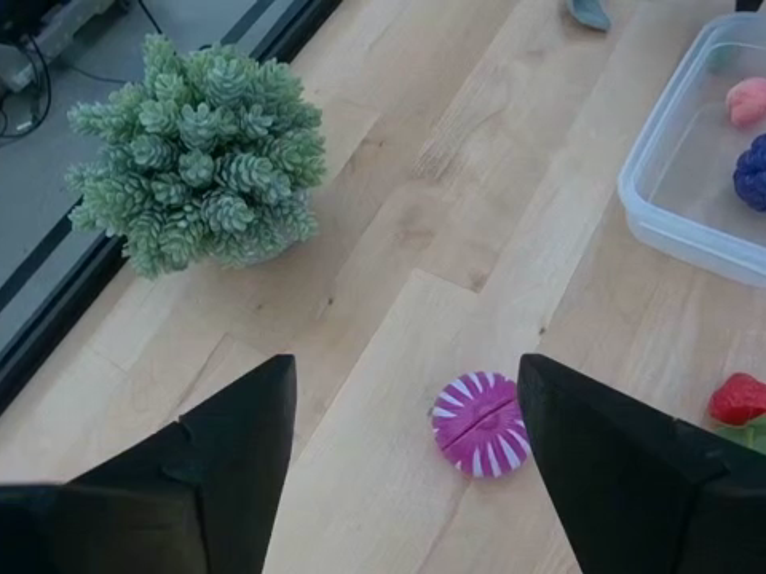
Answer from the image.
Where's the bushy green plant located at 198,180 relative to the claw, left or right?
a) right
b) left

b)

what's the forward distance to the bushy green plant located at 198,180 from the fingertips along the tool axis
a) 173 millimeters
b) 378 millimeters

a)

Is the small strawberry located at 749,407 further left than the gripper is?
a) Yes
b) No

b)

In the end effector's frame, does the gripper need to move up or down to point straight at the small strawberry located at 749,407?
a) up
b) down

b)

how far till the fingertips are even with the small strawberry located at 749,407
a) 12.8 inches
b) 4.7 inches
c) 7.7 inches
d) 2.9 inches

b)

